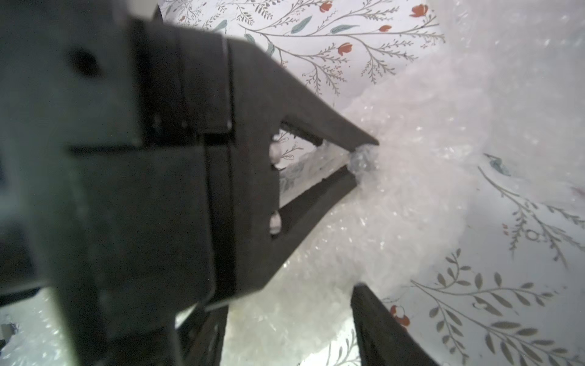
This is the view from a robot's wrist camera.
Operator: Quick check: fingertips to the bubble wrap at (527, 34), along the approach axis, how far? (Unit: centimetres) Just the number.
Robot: 6.8
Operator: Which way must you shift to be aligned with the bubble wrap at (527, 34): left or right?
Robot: right
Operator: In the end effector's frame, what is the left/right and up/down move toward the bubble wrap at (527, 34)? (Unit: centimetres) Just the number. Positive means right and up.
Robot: 12.6, 10.4
